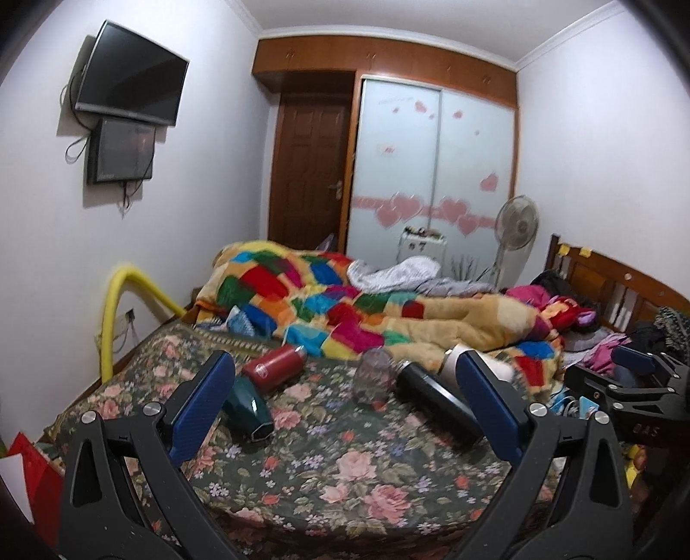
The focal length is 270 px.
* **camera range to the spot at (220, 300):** 86.0 centimetres
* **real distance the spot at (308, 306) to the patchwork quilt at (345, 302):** 13.9 centimetres
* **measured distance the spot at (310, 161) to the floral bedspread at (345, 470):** 291.6 centimetres
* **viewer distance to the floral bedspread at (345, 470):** 30.2 centimetres
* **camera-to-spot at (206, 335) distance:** 69.7 centimetres
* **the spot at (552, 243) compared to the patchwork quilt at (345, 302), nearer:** the patchwork quilt at (345, 302)
